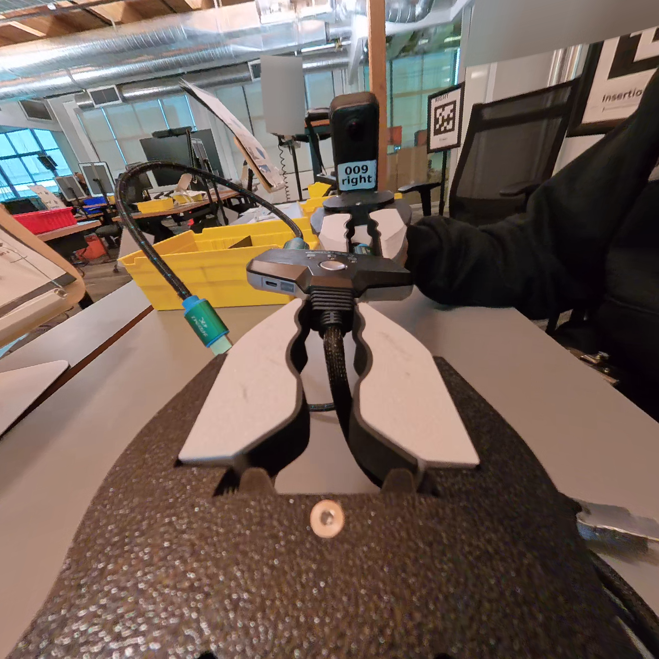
Comparing point x=193, y=50 with the black HDMI switch @ x=356, y=273, the nearer to the camera is the black HDMI switch @ x=356, y=273.
Point x=209, y=46 sits 454 centimetres from the camera.
Point x=628, y=466 lies at roughly 18 centimetres from the camera.
